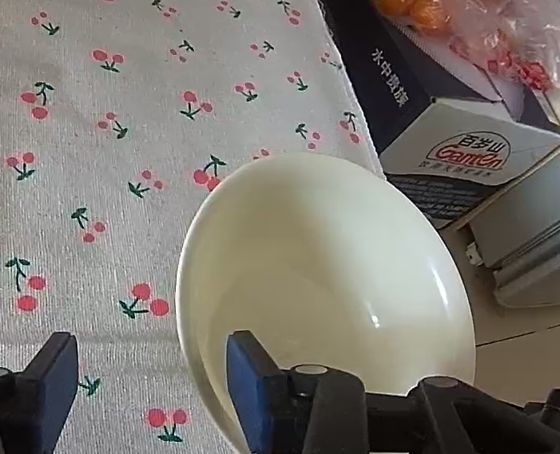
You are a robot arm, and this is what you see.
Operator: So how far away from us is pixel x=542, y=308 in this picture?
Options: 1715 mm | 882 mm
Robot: 882 mm
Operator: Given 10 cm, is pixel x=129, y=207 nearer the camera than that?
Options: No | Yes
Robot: No
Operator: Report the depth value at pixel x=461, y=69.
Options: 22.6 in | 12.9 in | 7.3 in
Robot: 22.6 in
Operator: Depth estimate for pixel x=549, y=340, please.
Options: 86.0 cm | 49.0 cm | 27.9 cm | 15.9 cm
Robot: 86.0 cm
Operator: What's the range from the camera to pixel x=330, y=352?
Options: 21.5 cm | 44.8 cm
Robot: 21.5 cm
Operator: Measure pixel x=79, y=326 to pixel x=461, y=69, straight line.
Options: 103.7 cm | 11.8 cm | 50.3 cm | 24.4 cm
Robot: 50.3 cm
